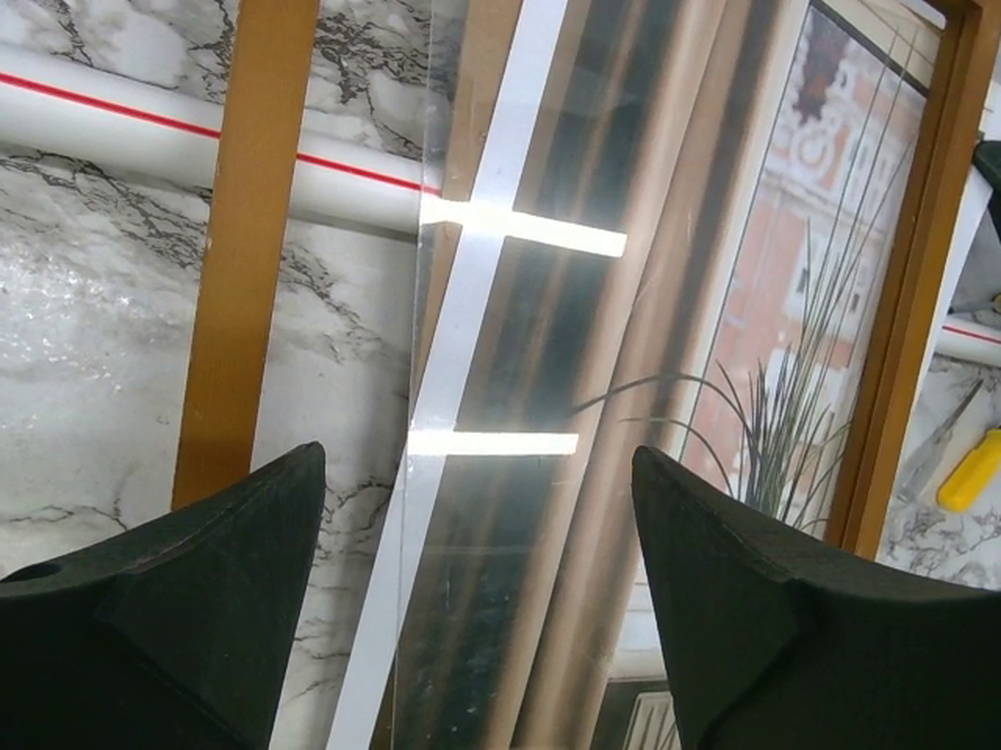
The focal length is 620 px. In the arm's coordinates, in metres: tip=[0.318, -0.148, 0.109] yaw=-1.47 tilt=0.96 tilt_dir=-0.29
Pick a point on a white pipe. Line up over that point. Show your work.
White pipe: pixel (964, 339)
Spot straight below the gripper: (366, 428)
Gap right in the picture ≈ 0.377 m
Gap up in the picture ≈ 0.043 m
Picture right, in the arm's axes = (cos(yaw), sin(yaw)) = (cos(-1.47), sin(-1.47)) = (0.101, -0.995)
Picture up, in the arm's axes = (-sin(yaw), cos(yaw)) = (0.995, 0.101)
Move = gap right × picture right + gap up × picture up = 0.377 × (0.101, -0.995) + 0.043 × (0.995, 0.101) = (0.081, -0.371) m
Goal = tip + move = (0.318, -0.148) + (0.081, -0.371) = (0.399, -0.519) m
Length of the move = √(0.081² + (-0.371)²) = 0.380 m
Lined up to begin with (within 0.02 m)? 0.380 ≥ 0.02, so no
